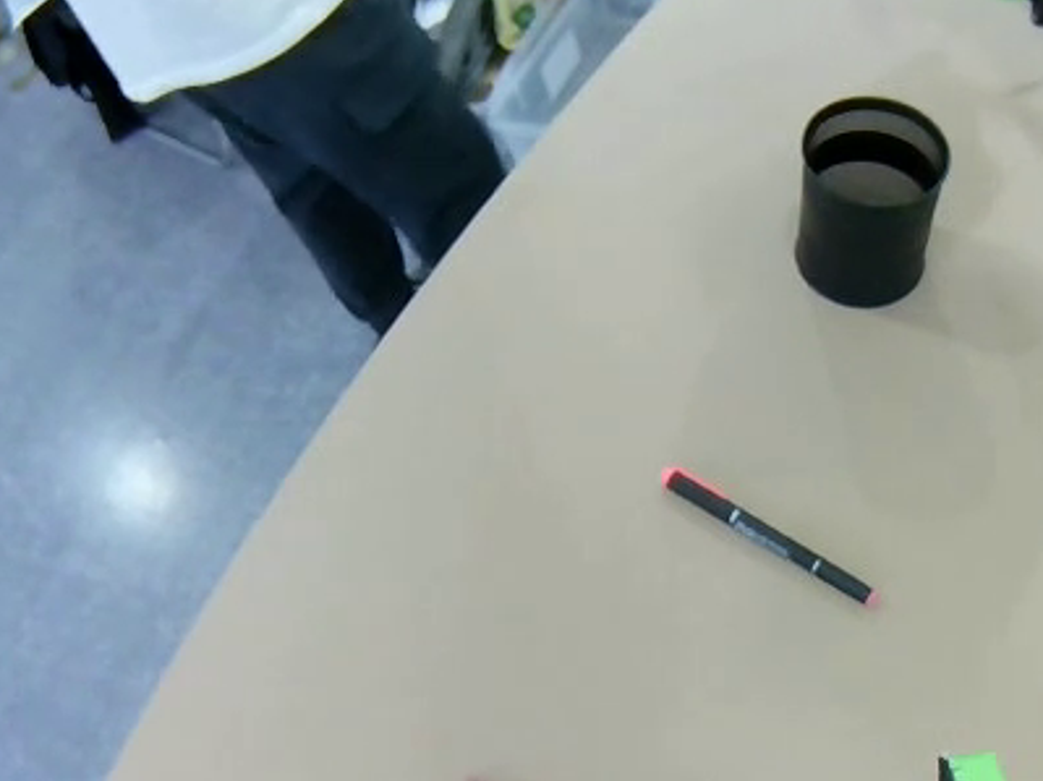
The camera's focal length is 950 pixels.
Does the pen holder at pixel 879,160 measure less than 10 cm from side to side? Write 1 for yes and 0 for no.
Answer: 1
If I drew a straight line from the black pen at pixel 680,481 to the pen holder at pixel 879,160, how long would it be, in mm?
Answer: The distance is about 225 mm.
